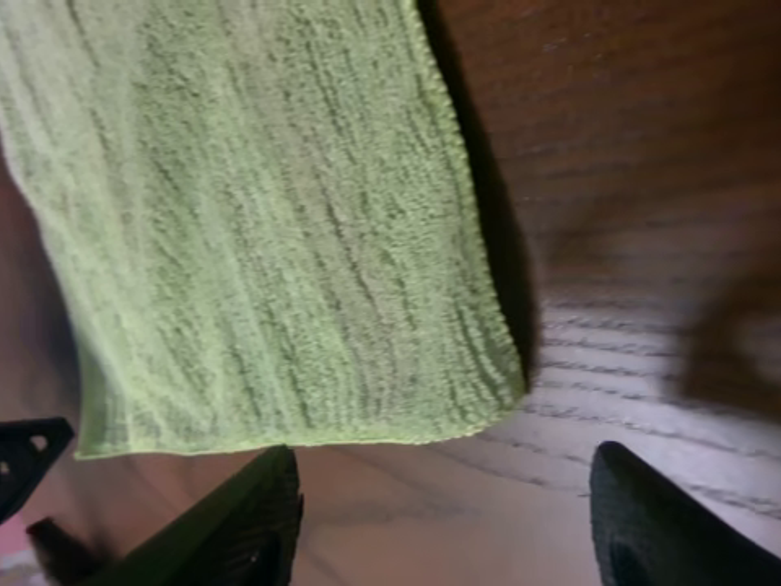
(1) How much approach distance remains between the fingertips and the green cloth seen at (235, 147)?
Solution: Roughly 99 mm.
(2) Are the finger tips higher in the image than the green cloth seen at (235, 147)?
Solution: No.
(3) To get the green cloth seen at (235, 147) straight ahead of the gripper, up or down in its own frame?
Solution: Shift up.
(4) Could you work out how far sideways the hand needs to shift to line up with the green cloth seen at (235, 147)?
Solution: 65 mm to the left, more or less.
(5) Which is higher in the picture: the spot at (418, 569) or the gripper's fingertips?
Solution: The gripper's fingertips are higher in the picture.
